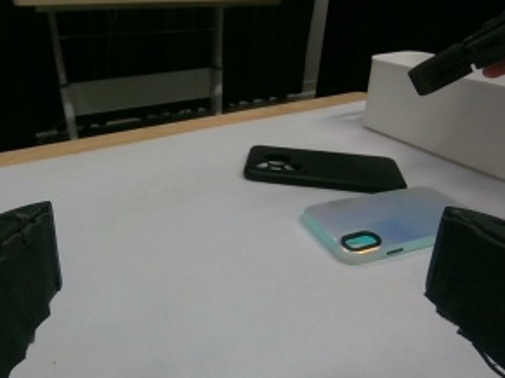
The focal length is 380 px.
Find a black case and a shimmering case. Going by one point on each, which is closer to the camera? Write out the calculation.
Black case: pixel (278, 165), depth ≈ 41.0 cm
Shimmering case: pixel (380, 226), depth ≈ 31.5 cm
Comparison: 31.5 < 41.0
Answer: shimmering case
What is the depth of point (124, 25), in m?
1.770
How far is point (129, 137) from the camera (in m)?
0.553
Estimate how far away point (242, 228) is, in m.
0.324
